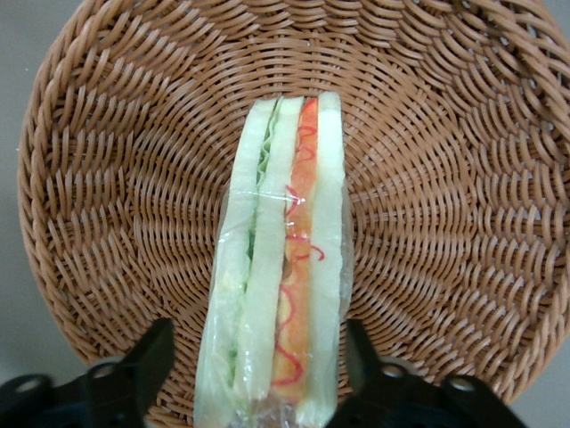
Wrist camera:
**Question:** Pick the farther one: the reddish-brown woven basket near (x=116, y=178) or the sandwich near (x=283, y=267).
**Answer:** The reddish-brown woven basket

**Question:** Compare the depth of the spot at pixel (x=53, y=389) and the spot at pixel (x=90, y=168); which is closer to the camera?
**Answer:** The spot at pixel (x=53, y=389)

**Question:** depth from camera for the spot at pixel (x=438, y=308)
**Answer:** 21.8 cm

